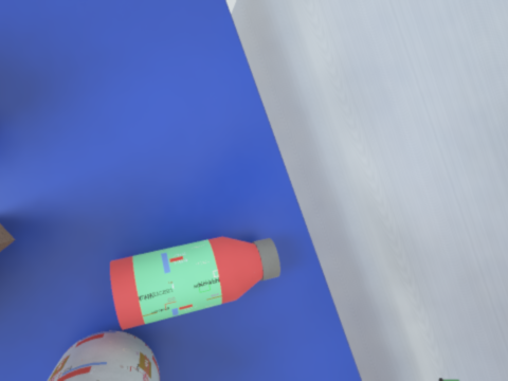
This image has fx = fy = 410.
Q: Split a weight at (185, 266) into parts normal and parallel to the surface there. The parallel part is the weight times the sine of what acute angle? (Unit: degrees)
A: 30
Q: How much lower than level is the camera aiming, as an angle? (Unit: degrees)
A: 76
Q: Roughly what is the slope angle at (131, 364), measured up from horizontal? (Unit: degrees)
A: 90
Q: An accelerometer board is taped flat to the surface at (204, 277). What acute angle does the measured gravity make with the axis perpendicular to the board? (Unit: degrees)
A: 4
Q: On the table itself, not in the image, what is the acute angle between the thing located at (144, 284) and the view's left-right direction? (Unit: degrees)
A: 11
